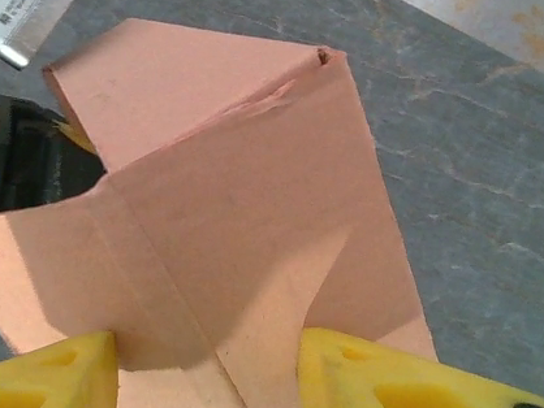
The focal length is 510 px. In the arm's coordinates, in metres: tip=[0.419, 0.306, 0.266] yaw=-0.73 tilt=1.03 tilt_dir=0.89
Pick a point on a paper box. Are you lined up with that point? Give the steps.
Paper box: pixel (238, 224)
Spot straight below the gripper: (206, 351)
Gap right in the image ≈ 0.007 m
Gap up in the image ≈ 0.015 m
Image right, in the arm's axes = (cos(yaw), sin(yaw)) = (cos(-0.73), sin(-0.73)) = (0.745, -0.667)
Image up, in the arm's axes = (-sin(yaw), cos(yaw)) = (0.667, 0.745)
Move = gap right · image right + gap up · image up = 0.007 · (0.745, -0.667) + 0.015 · (0.667, 0.745) = (0.015, 0.007) m
Target = tip + move = (0.419, 0.306) + (0.015, 0.007) = (0.434, 0.313) m
Distance to move = √(0.015² + 0.007²) = 0.017 m
Lined up (within 0.02 m)? 0.017 < 0.02, so yes
